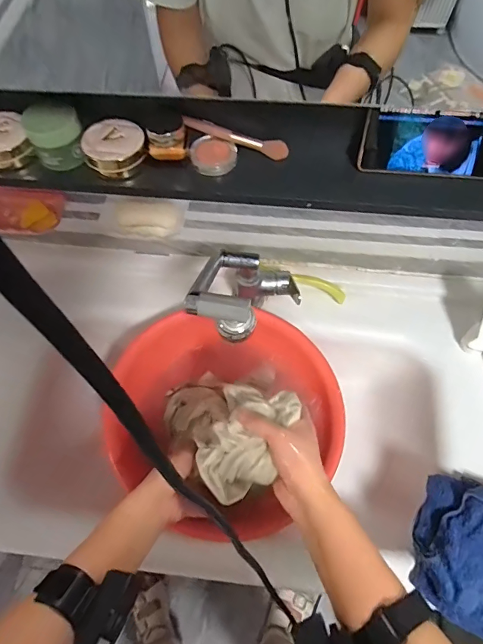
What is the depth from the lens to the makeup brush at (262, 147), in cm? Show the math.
Edges: (185, 125), (288, 152)
Actual size parallel to the image plane ≈ 13.0 cm
Size in pixels = √((288 − 185)² + (152 − 125)²) = 106 px
Focal length ≈ 420 px
Distance from the camera = focal length × actual size ÷ size in pixels = 420 × 13.0 ÷ 106 = 51.5 cm
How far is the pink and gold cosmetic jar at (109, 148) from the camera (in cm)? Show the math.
Edges: (81, 148), (146, 148)
Actual size parallel to the image plane ≈ 8.0 cm
Size in pixels = 146 − 81 = 65 px
Distance from the camera = focal length × actual size ÷ size in pixels = 420 × 8.0 ÷ 65 = 51.7 cm
